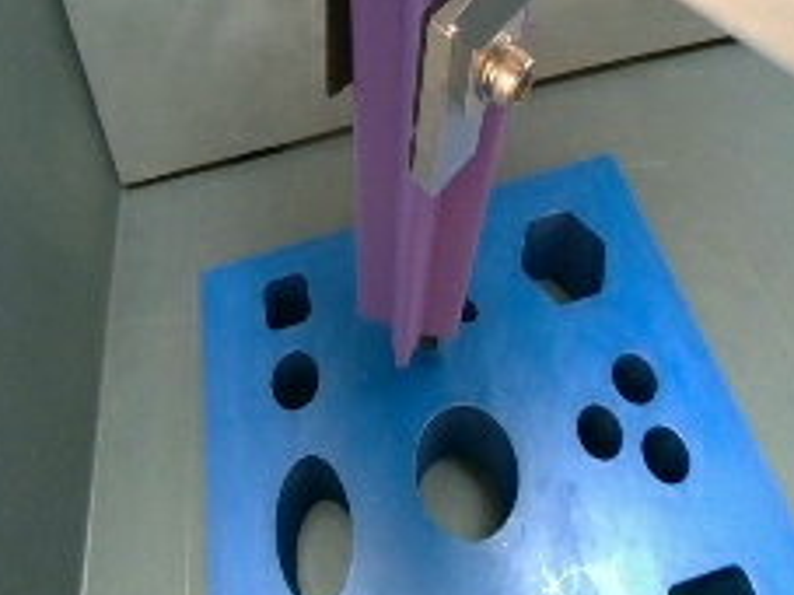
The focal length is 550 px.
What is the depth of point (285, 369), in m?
0.268
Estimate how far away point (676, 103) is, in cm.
38.0
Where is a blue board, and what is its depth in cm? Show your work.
Position in the image: (631, 484)
Edge pixels: (208, 411), (736, 411)
Apparent span = 736 - 208 = 528 px
Real span: about 23.2 cm
Depth = focal length * real span / apparent span = 550 * 23.2 / 528 = 24.2 cm
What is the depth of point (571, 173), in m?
0.297
